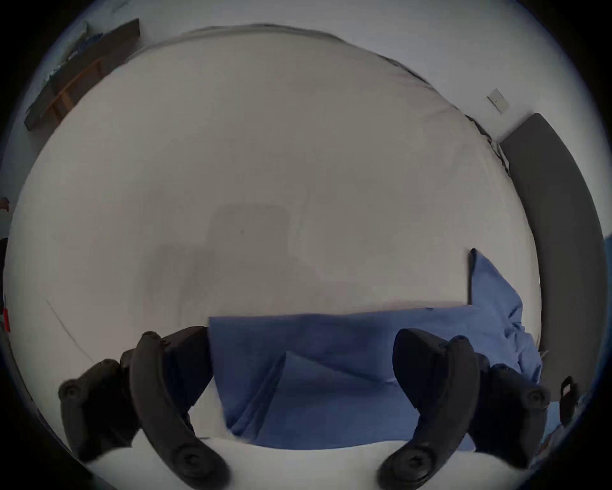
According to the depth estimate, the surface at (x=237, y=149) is 0.130 m from the camera.
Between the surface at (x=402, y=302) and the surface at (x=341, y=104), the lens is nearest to the surface at (x=402, y=302).
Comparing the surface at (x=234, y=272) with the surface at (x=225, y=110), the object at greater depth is the surface at (x=225, y=110).
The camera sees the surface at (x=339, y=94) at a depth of 0.197 m.
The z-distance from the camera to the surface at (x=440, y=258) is 0.148 m.
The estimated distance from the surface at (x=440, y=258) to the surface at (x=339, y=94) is 0.248 m.
